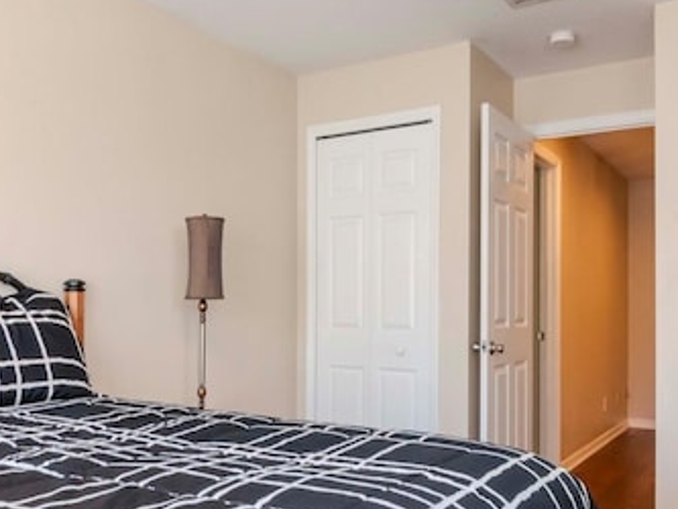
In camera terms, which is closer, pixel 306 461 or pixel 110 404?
pixel 306 461

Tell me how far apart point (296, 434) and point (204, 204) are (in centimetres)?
190

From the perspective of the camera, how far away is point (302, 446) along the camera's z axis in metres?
1.57

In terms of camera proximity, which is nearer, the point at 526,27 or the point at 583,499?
the point at 583,499

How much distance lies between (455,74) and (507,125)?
374mm

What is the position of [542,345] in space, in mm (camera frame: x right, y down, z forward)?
(1340, 604, 4656)

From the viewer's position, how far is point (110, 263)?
291 centimetres

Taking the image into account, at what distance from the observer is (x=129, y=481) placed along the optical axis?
1.24 m

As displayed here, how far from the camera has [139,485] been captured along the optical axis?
1.21 meters

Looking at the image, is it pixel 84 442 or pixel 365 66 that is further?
pixel 365 66

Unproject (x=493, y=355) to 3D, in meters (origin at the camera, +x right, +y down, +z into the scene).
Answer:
(0.75, 0.49, 3.42)

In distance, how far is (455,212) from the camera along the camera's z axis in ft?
11.6

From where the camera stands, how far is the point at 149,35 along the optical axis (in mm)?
3145

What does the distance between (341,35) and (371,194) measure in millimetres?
813

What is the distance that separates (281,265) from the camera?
392 centimetres

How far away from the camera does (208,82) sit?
3471 mm

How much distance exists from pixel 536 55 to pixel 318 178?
1294 mm

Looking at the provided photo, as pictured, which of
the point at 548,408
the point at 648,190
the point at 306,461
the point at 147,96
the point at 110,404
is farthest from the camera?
the point at 648,190

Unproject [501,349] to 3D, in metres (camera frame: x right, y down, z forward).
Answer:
(0.80, 0.47, 3.45)

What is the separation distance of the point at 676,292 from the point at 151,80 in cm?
242

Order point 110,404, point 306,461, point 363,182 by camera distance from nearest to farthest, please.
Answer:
point 306,461, point 110,404, point 363,182

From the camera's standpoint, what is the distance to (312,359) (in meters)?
3.94

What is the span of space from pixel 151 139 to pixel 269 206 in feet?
2.87
